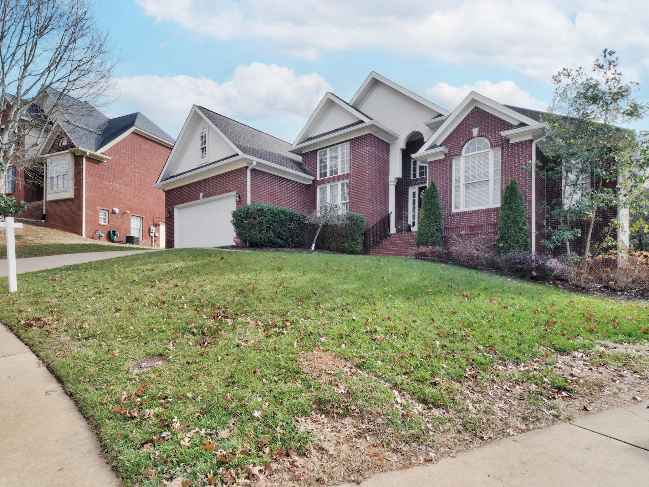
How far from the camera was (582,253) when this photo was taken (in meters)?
12.3

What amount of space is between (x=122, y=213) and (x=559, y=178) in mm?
23344

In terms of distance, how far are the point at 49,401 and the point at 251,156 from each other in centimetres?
1308

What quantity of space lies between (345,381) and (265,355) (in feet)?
3.35

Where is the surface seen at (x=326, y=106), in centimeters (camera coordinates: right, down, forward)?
(9, -656, 1803)

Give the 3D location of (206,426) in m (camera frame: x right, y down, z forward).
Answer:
(-0.99, 1.53, 3.16)

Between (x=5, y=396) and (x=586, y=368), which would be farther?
(x=586, y=368)

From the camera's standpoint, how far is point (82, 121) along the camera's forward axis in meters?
23.8

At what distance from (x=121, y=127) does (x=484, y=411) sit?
2718 cm

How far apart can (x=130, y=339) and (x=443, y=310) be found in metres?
4.67

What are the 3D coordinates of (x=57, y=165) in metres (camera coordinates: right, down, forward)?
(-15.84, -4.66, 22.37)

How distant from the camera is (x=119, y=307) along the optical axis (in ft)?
19.6

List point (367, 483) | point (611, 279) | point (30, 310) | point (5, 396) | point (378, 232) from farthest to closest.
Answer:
1. point (378, 232)
2. point (611, 279)
3. point (30, 310)
4. point (5, 396)
5. point (367, 483)

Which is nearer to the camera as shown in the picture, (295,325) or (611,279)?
(295,325)

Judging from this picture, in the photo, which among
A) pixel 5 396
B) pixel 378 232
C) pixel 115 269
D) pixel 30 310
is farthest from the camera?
pixel 378 232

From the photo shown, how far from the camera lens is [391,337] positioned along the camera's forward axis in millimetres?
5030

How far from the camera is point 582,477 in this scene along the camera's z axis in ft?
8.99

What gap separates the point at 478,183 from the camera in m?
13.7

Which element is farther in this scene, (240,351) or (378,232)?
(378,232)

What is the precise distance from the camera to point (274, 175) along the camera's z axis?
1671 centimetres

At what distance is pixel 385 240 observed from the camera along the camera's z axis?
1554cm

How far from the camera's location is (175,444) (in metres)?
2.94

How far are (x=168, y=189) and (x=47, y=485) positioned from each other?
18.8 meters
